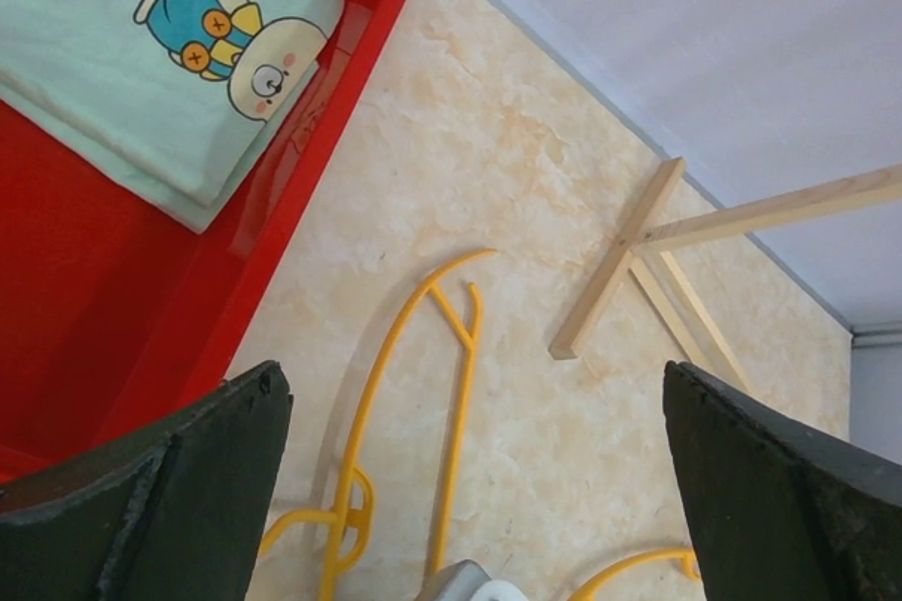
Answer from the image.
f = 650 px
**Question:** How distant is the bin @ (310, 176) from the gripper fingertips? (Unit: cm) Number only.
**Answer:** 20.0

